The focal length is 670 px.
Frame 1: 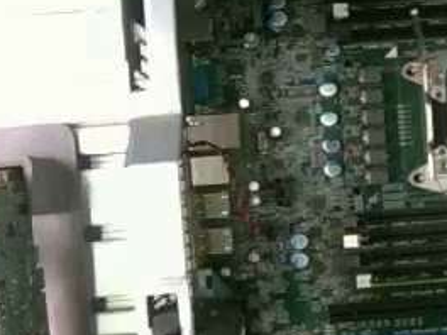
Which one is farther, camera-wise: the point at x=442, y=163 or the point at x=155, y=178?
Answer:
The point at x=442, y=163
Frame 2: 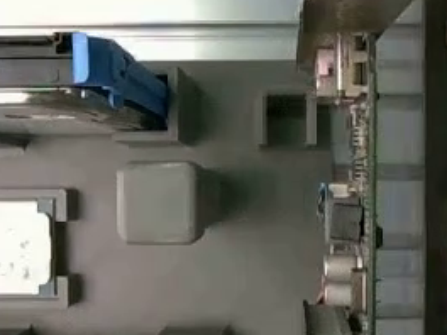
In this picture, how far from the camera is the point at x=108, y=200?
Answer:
37.9 cm
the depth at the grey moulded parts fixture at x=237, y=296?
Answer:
37.1 cm
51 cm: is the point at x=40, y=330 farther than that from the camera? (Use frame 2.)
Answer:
No
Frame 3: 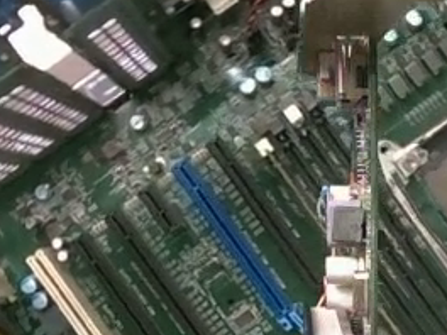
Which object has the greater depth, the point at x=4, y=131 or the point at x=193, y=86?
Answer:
The point at x=193, y=86
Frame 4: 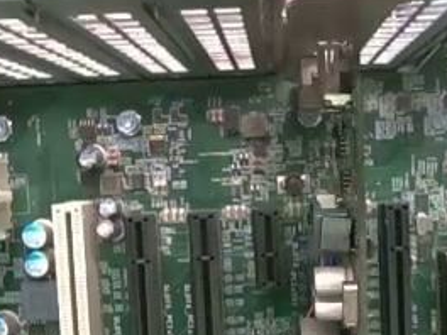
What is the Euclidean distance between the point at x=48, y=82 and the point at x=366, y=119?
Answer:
10.2 cm
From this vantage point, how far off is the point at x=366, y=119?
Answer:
21.6 cm
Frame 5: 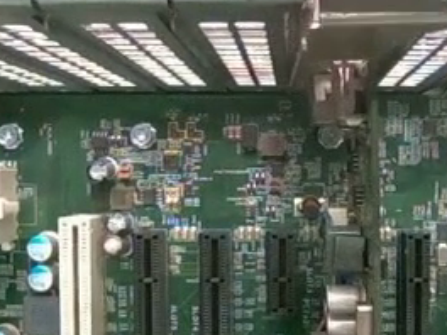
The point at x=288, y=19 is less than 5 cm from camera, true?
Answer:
No
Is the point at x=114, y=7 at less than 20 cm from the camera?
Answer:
Yes
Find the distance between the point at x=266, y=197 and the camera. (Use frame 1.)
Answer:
34.7 cm
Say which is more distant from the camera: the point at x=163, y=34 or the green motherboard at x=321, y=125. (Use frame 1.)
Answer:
The green motherboard at x=321, y=125
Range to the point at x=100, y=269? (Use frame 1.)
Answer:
37.8 cm
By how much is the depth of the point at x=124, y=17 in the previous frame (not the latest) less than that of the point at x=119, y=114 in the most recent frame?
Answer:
8.4 cm
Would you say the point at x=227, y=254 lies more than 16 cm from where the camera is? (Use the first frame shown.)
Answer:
Yes
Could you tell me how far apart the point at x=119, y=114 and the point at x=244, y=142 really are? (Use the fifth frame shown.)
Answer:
4.0 cm
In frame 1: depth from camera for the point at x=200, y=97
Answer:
34.7 cm
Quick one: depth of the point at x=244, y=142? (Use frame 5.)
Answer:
20.9 cm
